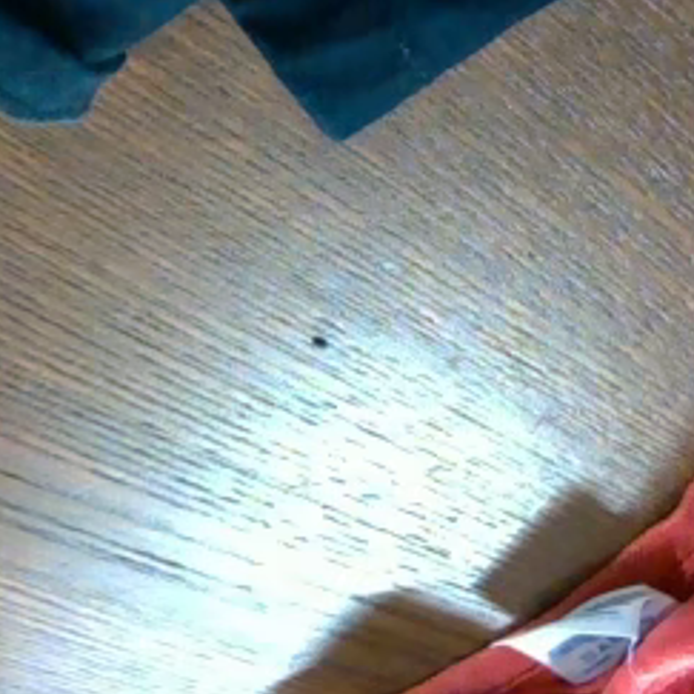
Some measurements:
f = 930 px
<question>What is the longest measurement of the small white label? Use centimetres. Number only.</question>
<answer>3.3</answer>
